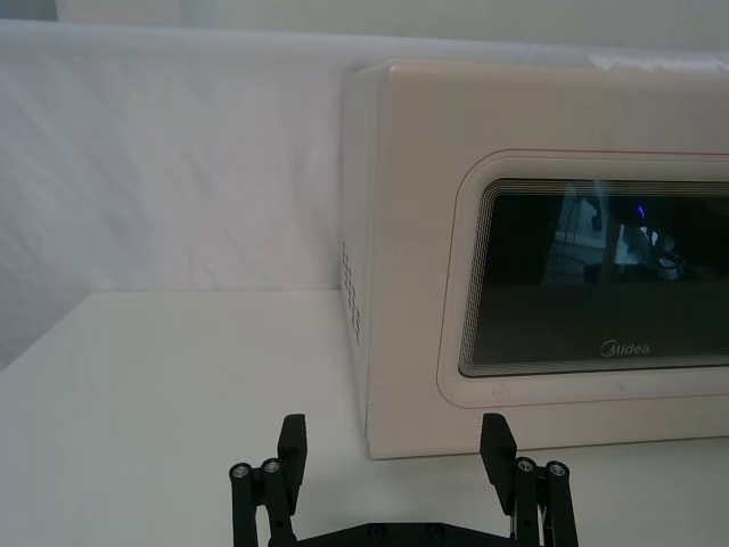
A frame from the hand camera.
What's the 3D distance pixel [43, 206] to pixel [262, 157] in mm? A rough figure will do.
253
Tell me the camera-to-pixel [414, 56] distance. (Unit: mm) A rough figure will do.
484
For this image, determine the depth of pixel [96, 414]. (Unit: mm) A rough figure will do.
362
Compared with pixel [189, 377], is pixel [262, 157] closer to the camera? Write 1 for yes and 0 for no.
0
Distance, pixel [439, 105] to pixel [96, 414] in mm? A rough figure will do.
351
